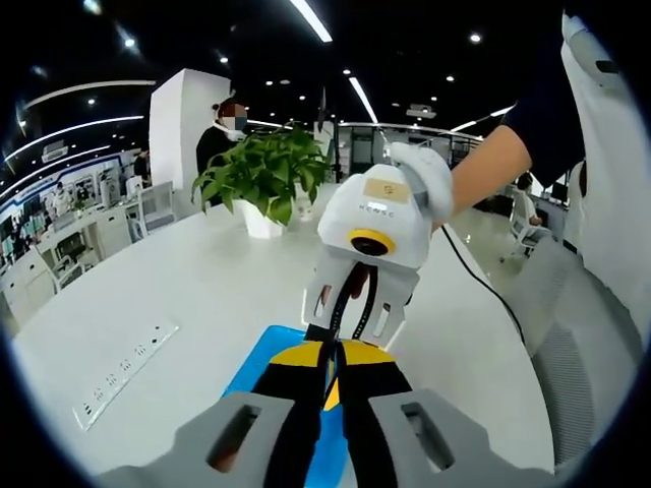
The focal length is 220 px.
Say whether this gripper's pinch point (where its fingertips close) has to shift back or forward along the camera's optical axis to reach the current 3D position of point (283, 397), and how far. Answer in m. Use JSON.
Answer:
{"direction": "back", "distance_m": 0.058}

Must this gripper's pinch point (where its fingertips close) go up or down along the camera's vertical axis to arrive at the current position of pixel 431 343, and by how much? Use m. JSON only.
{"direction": "down", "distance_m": 0.085}

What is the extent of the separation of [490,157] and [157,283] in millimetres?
658

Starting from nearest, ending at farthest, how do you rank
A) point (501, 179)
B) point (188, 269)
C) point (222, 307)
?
point (501, 179)
point (222, 307)
point (188, 269)

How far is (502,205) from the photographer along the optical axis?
13.018 feet

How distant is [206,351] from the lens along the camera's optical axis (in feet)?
0.806

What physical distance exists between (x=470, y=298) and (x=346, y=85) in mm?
4749

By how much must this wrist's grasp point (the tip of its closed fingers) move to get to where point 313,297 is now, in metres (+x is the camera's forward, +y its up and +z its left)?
(0.048, 0.018, 0.016)

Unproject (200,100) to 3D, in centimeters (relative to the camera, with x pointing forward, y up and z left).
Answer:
(226.1, 219.2, 195.2)

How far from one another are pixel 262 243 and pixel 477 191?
545 millimetres

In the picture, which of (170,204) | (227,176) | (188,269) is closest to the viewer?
(188,269)

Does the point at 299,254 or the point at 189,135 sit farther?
the point at 189,135

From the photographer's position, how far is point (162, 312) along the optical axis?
11.85 inches

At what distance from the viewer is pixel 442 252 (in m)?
0.538

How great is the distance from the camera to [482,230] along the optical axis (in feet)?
10.717

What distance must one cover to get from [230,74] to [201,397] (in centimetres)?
422.1

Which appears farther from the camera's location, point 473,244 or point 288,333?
point 473,244

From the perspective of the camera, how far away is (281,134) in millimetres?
550

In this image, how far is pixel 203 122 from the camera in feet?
8.094

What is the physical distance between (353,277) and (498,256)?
3205mm

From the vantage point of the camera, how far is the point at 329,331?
0.502 ft

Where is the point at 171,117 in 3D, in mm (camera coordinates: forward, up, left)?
(2056, 1846, 2293)

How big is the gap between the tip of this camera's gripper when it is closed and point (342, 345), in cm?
0.9

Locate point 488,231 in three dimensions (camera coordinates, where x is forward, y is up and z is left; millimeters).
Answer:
(3226, 256, -2974)

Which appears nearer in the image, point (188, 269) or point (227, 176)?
point (188, 269)

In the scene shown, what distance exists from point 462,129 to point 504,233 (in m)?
3.446

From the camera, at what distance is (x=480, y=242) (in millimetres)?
2777
